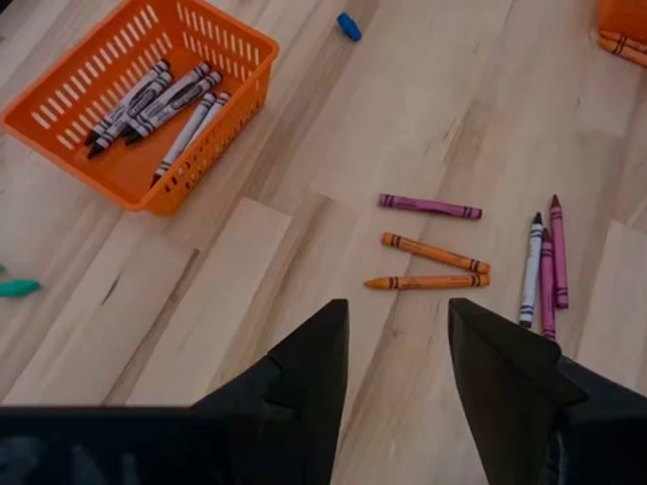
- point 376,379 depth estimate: 29 centimetres.
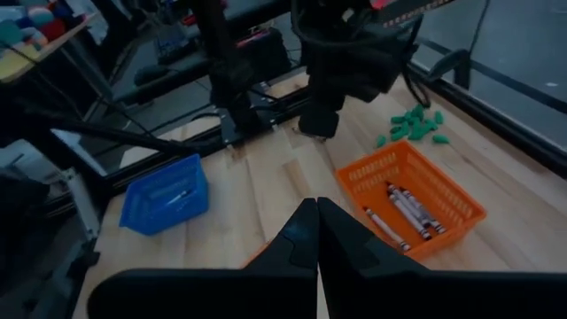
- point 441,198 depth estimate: 36 centimetres.
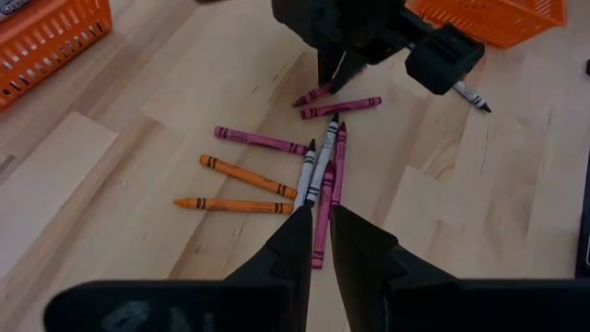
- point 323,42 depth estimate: 18 centimetres.
